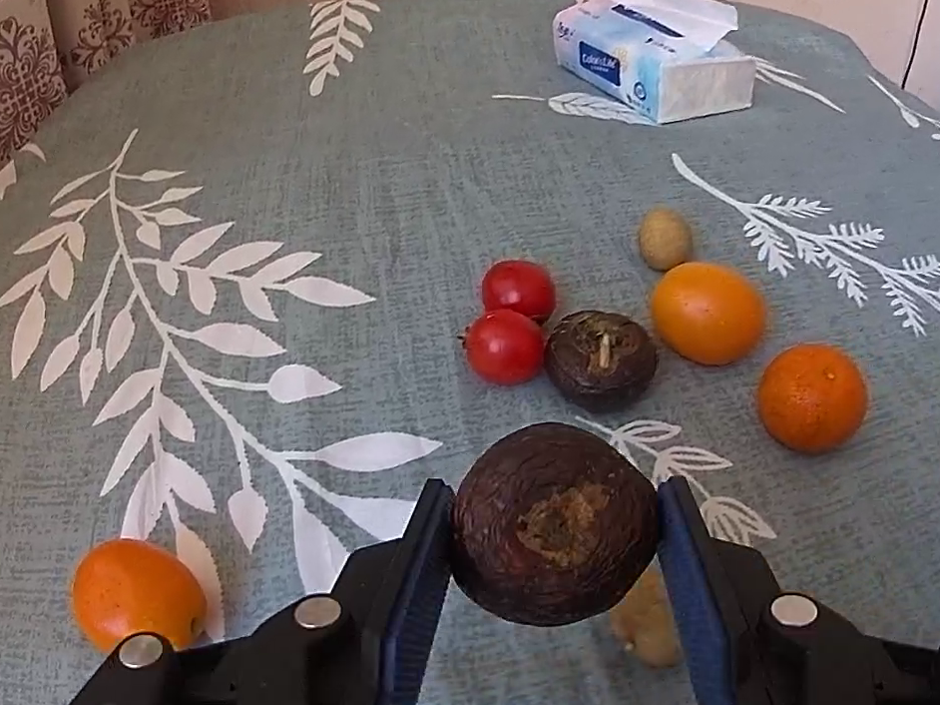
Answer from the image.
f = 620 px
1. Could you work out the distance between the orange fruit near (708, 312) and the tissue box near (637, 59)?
Around 8.5 in.
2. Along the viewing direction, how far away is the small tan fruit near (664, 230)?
Around 10.3 in.
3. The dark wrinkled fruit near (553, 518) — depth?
Around 4.1 in.
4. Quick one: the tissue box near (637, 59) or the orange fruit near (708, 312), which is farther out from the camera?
The tissue box.
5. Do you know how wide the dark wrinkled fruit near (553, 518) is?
Around 1.4 in.
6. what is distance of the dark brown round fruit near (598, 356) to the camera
Around 8.1 in.
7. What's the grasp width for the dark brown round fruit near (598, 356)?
Around 1.5 in.
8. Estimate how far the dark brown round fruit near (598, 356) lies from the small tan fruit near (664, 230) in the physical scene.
Around 3.3 in.
